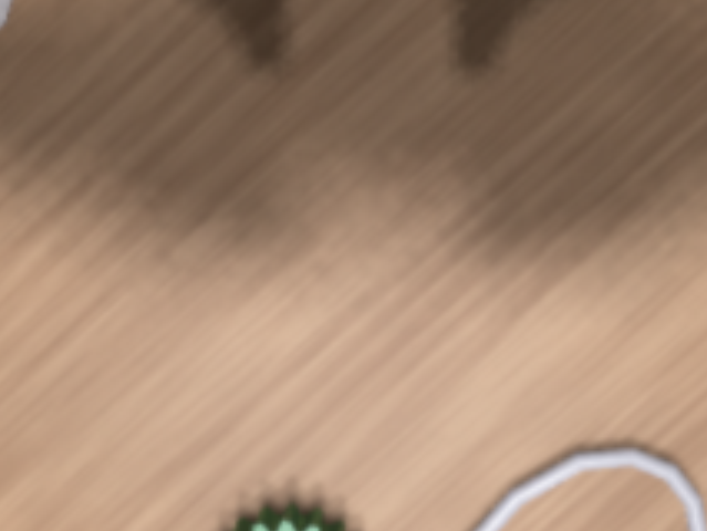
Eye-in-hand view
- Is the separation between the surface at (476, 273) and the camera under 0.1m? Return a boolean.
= False
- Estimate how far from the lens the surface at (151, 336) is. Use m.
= 0.27
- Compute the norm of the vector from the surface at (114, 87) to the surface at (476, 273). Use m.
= 0.08
